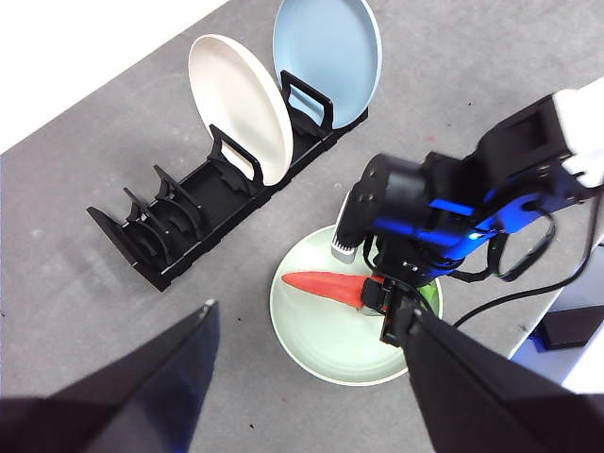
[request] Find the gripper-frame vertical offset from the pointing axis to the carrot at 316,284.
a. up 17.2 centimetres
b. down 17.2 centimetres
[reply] b
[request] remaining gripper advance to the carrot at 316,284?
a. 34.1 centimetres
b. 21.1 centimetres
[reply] a
